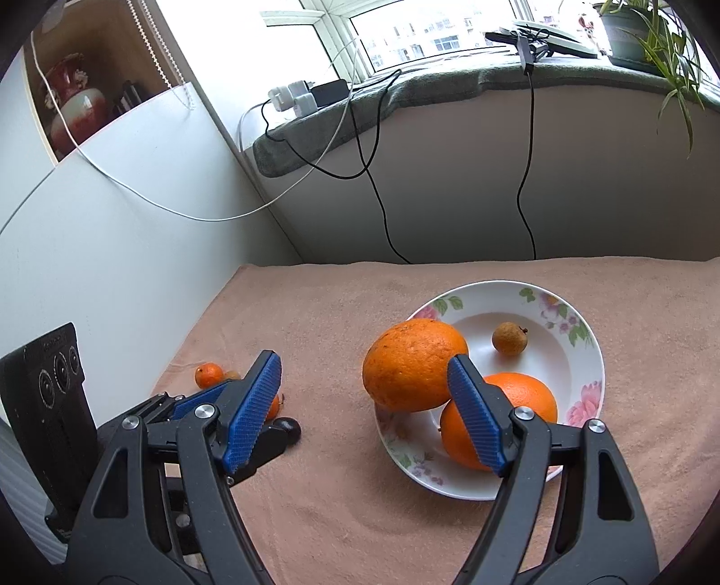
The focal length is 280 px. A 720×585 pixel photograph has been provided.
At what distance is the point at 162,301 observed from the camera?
37.0 cm

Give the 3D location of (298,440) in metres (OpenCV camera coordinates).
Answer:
(-0.060, 0.147, 0.226)

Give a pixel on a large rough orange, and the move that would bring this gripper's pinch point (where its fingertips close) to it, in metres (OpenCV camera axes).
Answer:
[413,366], offset (0.028, 0.009, 0.020)

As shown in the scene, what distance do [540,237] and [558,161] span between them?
131 mm

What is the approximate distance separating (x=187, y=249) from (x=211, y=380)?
0.241 m

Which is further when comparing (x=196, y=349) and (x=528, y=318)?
(x=196, y=349)

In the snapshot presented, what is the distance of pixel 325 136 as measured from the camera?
389mm

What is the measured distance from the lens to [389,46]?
803 mm

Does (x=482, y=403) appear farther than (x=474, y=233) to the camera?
No

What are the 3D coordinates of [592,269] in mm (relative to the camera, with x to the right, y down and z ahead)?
(242, -16, 217)

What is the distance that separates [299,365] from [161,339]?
0.272 m

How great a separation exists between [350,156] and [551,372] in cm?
39.0

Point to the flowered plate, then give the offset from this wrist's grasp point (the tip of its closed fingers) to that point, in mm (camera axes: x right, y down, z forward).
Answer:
[584,356], offset (163, 17, 21)

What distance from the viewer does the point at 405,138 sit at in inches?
13.68

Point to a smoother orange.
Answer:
(517, 400)

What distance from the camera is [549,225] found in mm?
347

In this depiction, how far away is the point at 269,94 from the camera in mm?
401

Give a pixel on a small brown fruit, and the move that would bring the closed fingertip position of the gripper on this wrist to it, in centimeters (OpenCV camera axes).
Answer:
(508, 339), offset (11.2, 0.6, 6.1)

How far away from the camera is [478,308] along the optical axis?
22.9 centimetres

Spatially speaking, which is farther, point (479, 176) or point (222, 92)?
point (222, 92)

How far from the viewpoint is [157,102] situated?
1.006 feet
